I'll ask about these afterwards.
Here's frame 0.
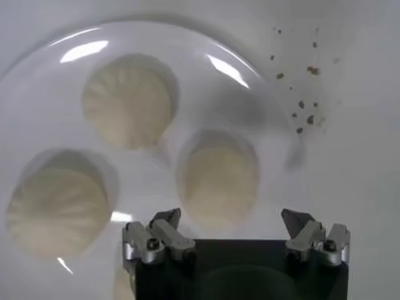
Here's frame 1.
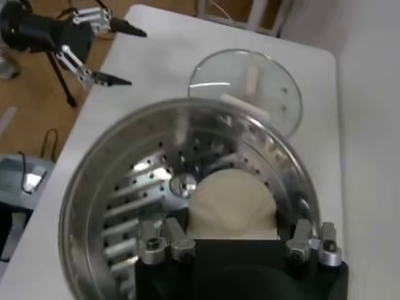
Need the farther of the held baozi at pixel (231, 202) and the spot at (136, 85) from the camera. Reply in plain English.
It would be the spot at (136, 85).
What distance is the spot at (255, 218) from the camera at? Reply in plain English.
Its depth is about 22.8 centimetres.
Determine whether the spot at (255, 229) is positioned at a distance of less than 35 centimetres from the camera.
yes
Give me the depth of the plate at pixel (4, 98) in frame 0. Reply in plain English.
Roughly 24.7 centimetres from the viewpoint.
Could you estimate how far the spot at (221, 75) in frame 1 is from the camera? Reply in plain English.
About 68.3 centimetres.
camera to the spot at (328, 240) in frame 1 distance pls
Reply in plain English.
Depth: 15.4 centimetres.
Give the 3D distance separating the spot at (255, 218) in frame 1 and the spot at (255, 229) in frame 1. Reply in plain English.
Estimated: 1.0 centimetres.
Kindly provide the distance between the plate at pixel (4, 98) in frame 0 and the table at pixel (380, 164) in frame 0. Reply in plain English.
Around 38.8 centimetres, point to point.
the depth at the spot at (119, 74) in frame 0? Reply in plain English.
Estimated at 26.5 centimetres.
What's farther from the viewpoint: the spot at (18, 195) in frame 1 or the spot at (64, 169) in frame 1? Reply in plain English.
The spot at (18, 195) in frame 1, I'd say.
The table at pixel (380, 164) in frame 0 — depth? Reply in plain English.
The depth is 29.8 centimetres.
